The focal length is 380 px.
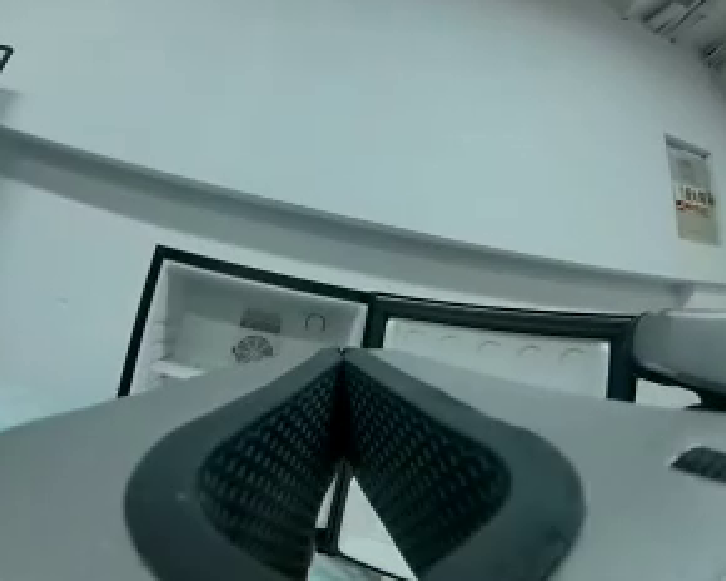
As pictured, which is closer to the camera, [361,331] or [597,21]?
[361,331]

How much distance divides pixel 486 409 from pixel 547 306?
1.540 metres

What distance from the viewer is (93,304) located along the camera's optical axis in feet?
3.586

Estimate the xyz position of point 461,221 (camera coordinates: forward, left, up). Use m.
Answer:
(1.280, -0.343, 0.226)

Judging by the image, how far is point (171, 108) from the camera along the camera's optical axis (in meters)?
1.041

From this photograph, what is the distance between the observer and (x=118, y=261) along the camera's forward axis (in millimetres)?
1110

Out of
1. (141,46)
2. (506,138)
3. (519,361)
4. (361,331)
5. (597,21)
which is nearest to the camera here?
(519,361)

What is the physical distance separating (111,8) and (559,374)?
67.47 inches

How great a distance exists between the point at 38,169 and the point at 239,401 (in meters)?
1.501

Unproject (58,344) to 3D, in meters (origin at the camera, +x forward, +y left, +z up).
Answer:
(1.066, 0.955, -0.239)

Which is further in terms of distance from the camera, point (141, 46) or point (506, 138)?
point (506, 138)

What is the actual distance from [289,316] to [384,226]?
49.8cm

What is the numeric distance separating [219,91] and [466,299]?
113.3 centimetres

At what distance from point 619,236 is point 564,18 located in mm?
1156

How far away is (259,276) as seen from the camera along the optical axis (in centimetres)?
66.2

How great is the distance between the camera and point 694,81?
68.73 inches

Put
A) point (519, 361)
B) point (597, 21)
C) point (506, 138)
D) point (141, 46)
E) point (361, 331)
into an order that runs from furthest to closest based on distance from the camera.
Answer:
point (597, 21) → point (506, 138) → point (141, 46) → point (361, 331) → point (519, 361)

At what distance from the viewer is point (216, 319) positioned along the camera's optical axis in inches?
33.07

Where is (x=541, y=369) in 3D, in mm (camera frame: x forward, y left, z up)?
(542, -253, -123)

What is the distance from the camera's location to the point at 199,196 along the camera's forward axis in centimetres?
116.5

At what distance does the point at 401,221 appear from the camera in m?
1.225

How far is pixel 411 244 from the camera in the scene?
1.329m

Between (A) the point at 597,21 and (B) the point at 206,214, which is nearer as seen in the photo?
(B) the point at 206,214
